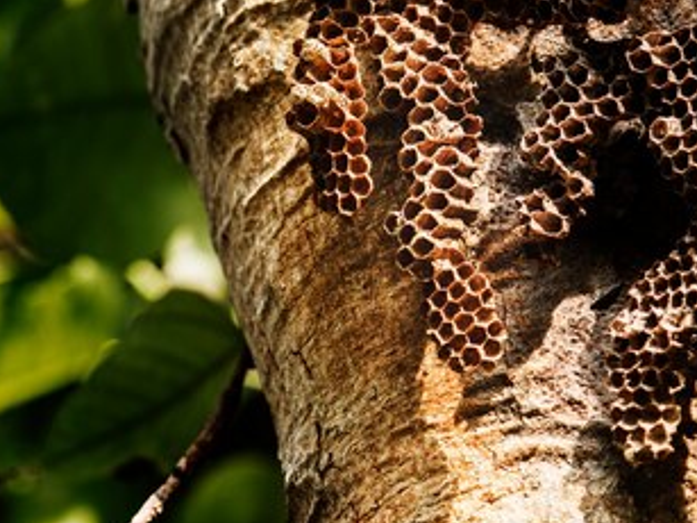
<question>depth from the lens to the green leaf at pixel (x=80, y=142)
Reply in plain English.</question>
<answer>Close to 28.3 inches.</answer>
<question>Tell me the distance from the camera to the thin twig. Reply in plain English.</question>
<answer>Around 20.3 inches.</answer>
